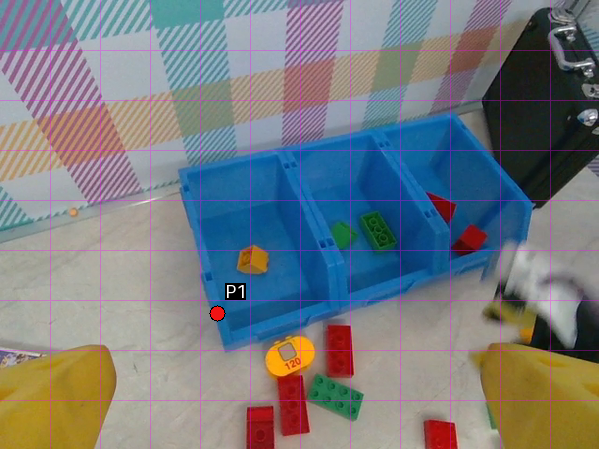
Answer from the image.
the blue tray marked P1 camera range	16.4 inches.
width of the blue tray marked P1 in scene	9.9 inches.
